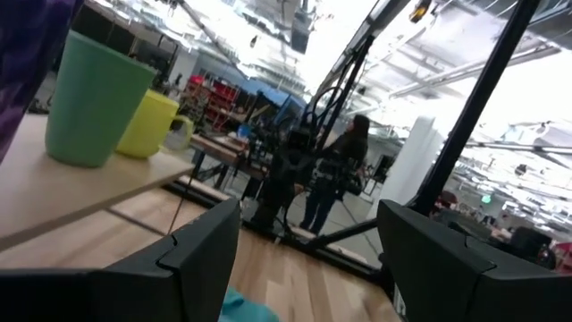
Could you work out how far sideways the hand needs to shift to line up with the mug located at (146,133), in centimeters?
left 21
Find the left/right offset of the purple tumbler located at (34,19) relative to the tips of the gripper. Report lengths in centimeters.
left 18
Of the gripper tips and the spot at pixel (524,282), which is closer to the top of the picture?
the gripper tips
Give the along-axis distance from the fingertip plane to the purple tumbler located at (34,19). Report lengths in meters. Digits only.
0.11
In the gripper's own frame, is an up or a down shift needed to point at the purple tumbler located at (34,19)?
up
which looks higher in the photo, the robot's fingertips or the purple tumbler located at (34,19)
the purple tumbler located at (34,19)
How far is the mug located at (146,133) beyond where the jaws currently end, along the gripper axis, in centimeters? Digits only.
29
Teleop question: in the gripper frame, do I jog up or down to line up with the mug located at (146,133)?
down
